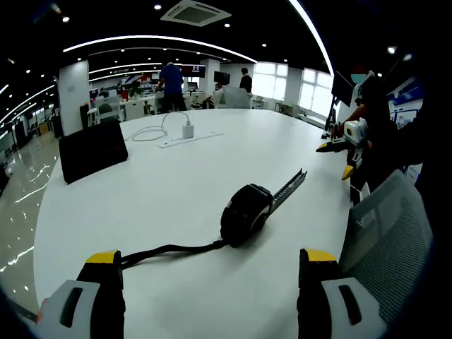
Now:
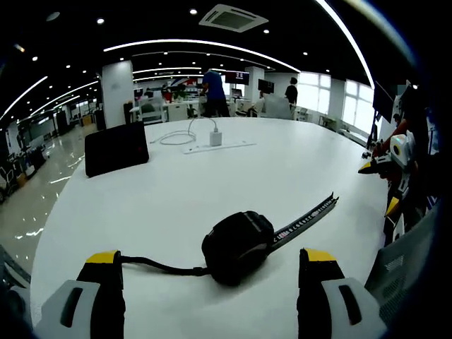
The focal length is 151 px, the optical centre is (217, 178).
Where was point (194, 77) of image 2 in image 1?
[149, 73]
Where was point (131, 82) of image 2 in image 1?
[86, 83]
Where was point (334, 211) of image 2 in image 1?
[304, 182]
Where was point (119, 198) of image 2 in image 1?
[110, 199]
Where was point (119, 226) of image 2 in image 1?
[122, 225]
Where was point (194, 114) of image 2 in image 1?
[151, 110]
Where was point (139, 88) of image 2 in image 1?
[94, 89]
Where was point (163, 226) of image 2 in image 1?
[167, 215]
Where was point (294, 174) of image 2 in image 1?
[264, 156]
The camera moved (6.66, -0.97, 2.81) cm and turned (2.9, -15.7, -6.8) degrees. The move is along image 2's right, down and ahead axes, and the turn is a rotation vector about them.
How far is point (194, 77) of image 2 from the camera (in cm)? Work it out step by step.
Same point in image 1: (149, 73)
Lens distortion: too large to triangulate
Depth by eye ~ 554.5 cm
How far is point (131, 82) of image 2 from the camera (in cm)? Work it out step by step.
Same point in image 1: (86, 83)
Lens distortion: too large to triangulate
Depth by eye ~ 399.6 cm
